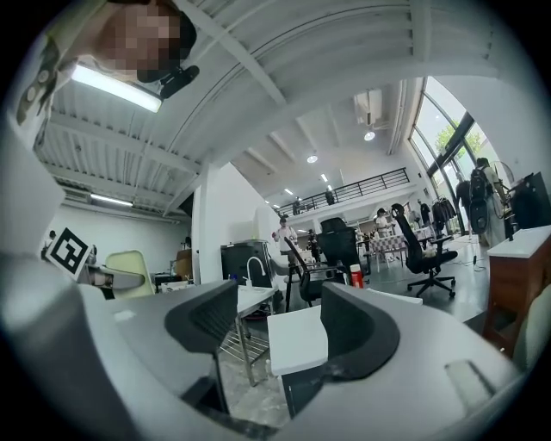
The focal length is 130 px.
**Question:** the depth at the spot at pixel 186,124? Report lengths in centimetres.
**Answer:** 134 cm

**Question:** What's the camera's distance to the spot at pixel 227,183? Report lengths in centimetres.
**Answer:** 318 cm

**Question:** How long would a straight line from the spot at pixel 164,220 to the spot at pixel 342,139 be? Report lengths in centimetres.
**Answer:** 830 cm

